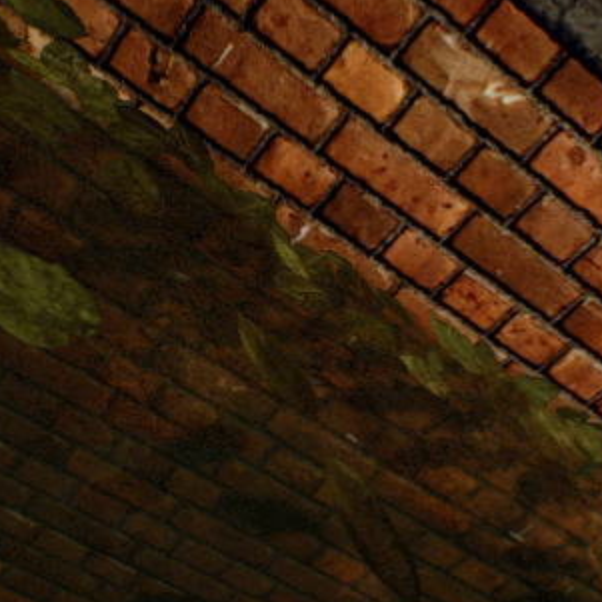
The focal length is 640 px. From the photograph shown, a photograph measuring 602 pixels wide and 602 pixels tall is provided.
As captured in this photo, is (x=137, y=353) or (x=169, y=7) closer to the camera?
(x=169, y=7)

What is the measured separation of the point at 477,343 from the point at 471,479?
407 mm

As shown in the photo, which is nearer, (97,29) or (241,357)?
(97,29)

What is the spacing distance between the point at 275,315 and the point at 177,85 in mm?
509

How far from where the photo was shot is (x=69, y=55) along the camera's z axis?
102 centimetres

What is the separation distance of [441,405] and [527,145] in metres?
0.60

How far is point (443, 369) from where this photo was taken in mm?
1201

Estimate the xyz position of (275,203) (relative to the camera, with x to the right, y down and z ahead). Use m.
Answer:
(-0.06, -0.19, 1.21)

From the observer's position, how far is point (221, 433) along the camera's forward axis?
1503 mm

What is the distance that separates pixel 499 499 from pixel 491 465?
12cm

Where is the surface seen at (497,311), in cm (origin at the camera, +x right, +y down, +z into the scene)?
(39, 2, 139)

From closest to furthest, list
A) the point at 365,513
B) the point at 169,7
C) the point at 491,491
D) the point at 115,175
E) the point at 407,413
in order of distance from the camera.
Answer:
1. the point at 365,513
2. the point at 115,175
3. the point at 169,7
4. the point at 407,413
5. the point at 491,491

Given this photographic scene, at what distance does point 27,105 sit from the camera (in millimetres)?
843

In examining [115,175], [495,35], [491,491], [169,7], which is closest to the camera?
[115,175]

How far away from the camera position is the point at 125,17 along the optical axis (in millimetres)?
1014

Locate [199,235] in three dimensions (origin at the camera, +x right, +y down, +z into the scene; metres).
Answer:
(-0.21, -0.13, 1.23)

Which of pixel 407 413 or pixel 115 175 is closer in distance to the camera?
pixel 115 175

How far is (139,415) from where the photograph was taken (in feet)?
4.77

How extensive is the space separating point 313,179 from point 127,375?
1.97ft

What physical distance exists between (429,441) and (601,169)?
69 centimetres

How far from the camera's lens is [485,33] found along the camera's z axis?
1095 millimetres

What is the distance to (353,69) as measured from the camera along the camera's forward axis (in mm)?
1101

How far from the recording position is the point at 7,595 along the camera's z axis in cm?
176
